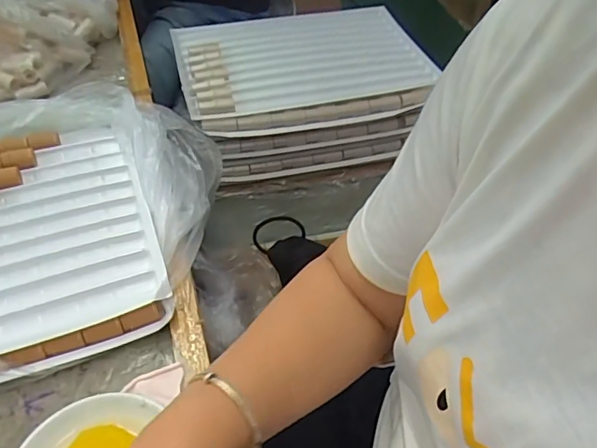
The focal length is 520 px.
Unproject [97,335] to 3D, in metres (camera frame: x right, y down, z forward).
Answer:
(-0.183, 0.102, 0.473)

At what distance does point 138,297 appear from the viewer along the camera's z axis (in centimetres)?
48.1

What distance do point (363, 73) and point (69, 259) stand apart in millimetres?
639

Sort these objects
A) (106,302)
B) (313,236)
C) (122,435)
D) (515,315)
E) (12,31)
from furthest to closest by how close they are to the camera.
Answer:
(313,236) → (12,31) → (106,302) → (122,435) → (515,315)

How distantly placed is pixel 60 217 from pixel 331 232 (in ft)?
2.06

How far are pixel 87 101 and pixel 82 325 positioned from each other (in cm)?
32.6

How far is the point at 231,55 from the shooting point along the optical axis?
97.2 centimetres

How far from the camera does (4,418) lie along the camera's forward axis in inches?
17.20

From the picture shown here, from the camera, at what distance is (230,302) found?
878 millimetres

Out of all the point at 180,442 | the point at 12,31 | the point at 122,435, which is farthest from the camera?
the point at 12,31

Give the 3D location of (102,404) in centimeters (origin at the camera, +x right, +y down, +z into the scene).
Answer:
(-15.9, 14.6, 42.0)

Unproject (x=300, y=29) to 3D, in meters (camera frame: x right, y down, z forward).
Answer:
(0.003, -0.385, 1.038)

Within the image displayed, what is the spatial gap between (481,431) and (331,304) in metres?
0.15

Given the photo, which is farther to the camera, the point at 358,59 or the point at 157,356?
the point at 358,59

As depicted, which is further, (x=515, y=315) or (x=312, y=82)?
(x=312, y=82)

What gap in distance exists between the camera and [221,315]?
86.0 cm

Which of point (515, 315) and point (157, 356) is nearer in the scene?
point (515, 315)

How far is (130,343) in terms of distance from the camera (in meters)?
0.48

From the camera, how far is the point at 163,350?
1.584 feet

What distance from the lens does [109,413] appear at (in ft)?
1.37

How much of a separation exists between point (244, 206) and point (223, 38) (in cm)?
34.8

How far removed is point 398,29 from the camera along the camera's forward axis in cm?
107.6

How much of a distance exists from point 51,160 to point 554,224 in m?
0.58
